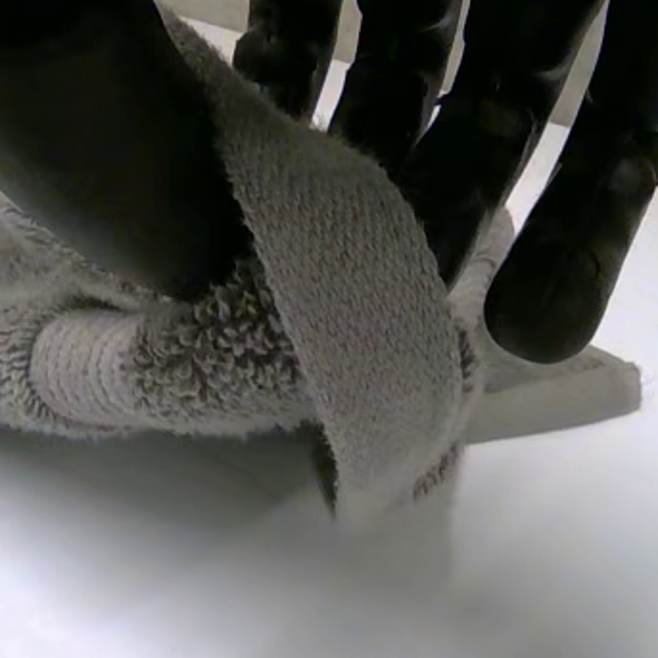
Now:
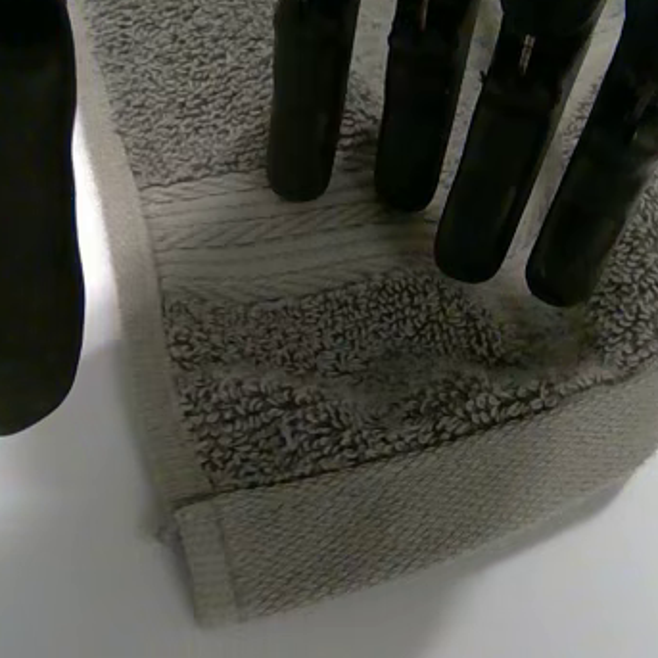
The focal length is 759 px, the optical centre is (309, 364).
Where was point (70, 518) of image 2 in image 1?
out of view
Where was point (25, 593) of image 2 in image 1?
out of view
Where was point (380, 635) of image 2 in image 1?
out of view
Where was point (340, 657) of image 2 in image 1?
out of view
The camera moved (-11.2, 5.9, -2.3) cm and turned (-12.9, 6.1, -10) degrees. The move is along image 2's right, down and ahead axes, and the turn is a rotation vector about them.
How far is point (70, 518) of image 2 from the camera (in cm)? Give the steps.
Match in image 1: out of view, so can't triangulate
Estimated depth ≈ 12.6 cm
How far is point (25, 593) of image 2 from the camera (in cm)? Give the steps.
Match in image 1: out of view, so can't triangulate
Estimated depth ≈ 11.7 cm
